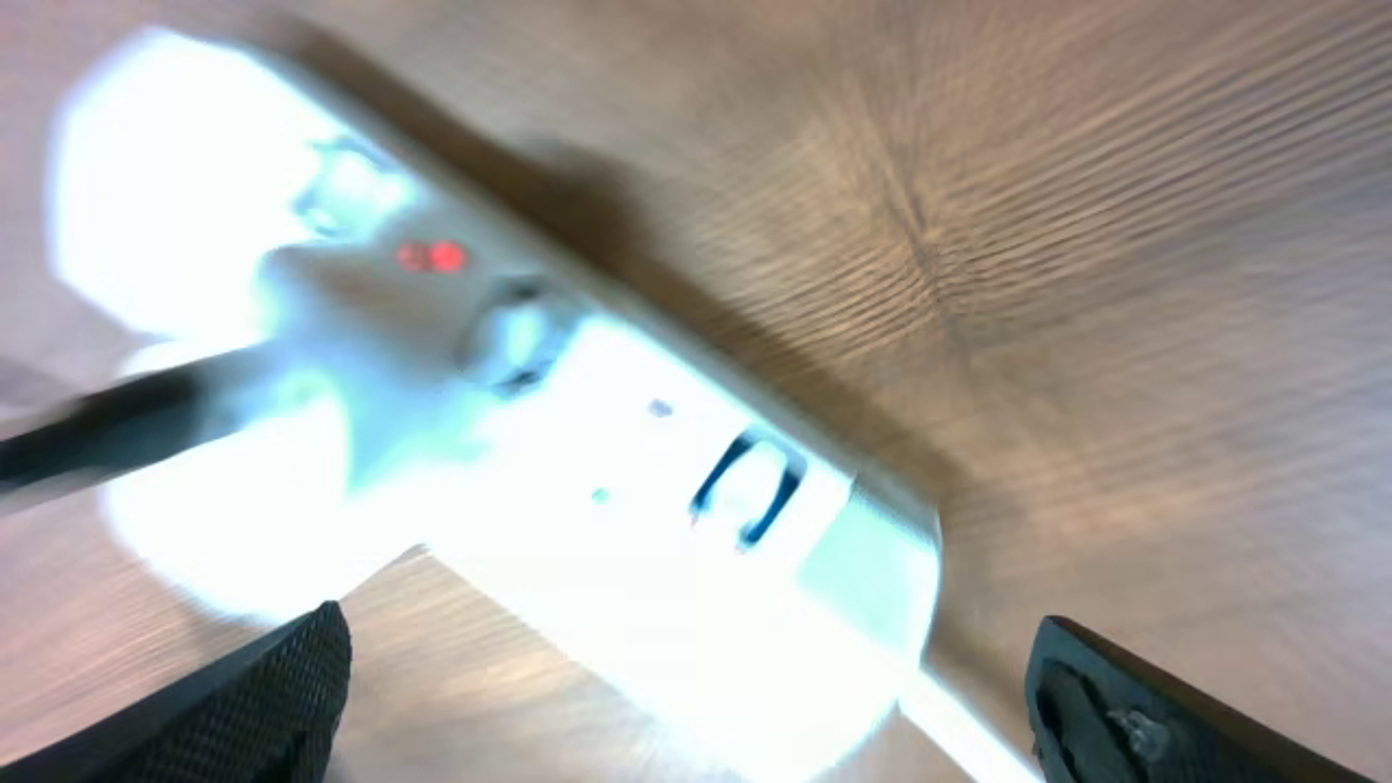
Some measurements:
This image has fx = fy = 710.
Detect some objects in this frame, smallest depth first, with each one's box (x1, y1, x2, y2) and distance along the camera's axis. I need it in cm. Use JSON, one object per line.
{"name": "black cable", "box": [0, 350, 252, 496], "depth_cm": 10.3}
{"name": "white power strip", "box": [52, 30, 1027, 781], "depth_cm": 14.0}

